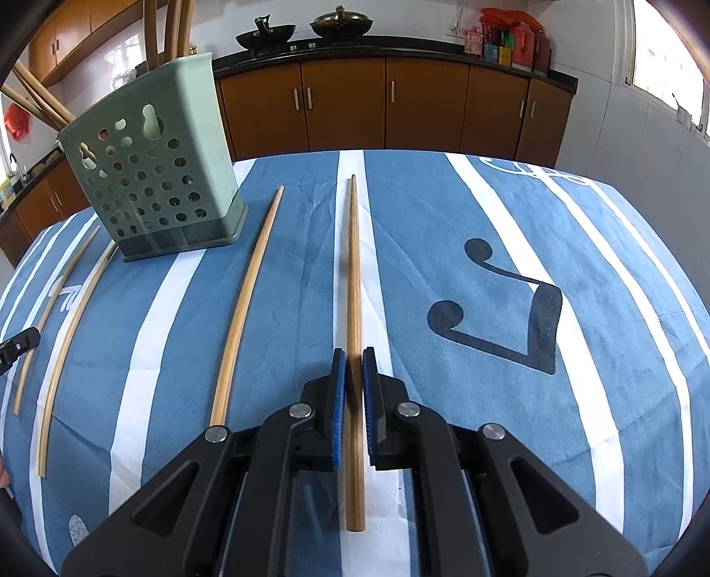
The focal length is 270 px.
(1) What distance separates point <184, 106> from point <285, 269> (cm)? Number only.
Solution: 13
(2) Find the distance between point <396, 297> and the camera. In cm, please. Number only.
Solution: 16
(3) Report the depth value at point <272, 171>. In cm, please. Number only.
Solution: 27
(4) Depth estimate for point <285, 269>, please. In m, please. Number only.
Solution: 0.18
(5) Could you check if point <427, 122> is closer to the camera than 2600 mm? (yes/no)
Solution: yes
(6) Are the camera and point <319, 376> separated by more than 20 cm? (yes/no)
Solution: no
